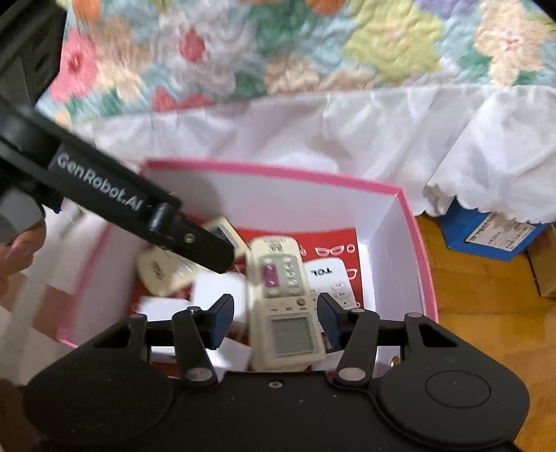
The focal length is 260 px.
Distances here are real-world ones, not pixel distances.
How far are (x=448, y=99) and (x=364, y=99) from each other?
0.120 m

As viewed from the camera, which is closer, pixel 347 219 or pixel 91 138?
pixel 347 219

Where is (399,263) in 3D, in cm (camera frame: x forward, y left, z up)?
(24.2, -12.8, -2.4)

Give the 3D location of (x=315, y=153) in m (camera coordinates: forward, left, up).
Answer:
(0.338, -0.056, 0.119)

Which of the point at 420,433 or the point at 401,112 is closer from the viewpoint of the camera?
the point at 420,433

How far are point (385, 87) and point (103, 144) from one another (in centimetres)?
45.6

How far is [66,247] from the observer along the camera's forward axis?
308 millimetres

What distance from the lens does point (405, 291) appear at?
8.74 inches

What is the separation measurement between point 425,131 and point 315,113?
145mm

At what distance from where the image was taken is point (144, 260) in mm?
258

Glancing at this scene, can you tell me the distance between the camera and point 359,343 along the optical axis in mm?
72

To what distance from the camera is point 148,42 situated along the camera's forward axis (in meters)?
0.219

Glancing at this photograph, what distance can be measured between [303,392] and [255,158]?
0.346m

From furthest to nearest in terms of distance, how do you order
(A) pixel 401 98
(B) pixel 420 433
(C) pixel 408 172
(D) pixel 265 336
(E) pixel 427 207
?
(E) pixel 427 207, (C) pixel 408 172, (A) pixel 401 98, (D) pixel 265 336, (B) pixel 420 433

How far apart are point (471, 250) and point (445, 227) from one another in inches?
2.70

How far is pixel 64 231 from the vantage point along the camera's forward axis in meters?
0.323

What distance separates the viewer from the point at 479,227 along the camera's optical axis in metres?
0.297

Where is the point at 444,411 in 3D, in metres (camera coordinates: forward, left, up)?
(0.037, -0.036, -0.037)

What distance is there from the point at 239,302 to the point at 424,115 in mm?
304

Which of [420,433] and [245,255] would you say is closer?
[420,433]

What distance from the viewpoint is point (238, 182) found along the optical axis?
0.883 ft

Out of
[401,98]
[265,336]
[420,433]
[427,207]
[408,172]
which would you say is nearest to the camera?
[420,433]

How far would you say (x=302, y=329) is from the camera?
22.2cm
